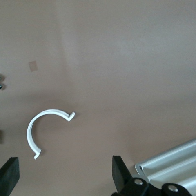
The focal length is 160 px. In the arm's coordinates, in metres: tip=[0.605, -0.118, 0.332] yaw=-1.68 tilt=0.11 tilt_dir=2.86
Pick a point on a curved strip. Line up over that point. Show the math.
Curved strip: pixel (30, 131)
Going straight down, the gripper lands at: (75, 98)
Gap right in the image ≈ -0.148 m
Gap up in the image ≈ -0.105 m
Image right, in the arm's axes = (cos(yaw), sin(yaw)) = (cos(-1.68), sin(-1.68)) = (-0.109, -0.994)
Image up, in the arm's axes = (-sin(yaw), cos(yaw)) = (0.994, -0.109)
Move = gap right · image right + gap up · image up = -0.148 · (-0.109, -0.994) + (-0.105) · (0.994, -0.109) = (-0.088, 0.159) m
New position = tip + move = (0.605, -0.118) + (-0.088, 0.159) = (0.517, 0.041) m
Distance to move = √((-0.088)² + 0.159²) = 0.182 m
Lined up to begin with (within 0.02 m)? 0.182 ≥ 0.02, so no
